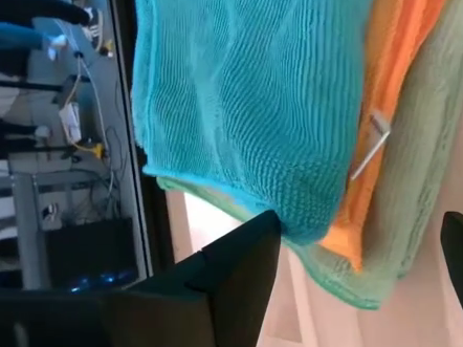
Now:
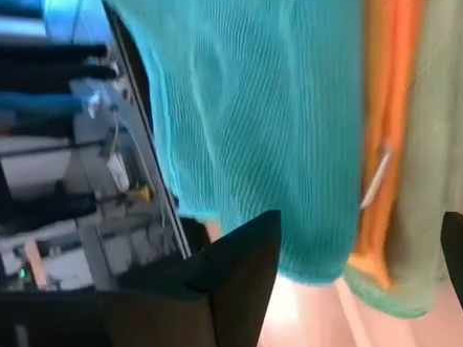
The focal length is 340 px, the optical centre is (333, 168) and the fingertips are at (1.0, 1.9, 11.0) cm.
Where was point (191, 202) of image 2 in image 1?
[161, 159]
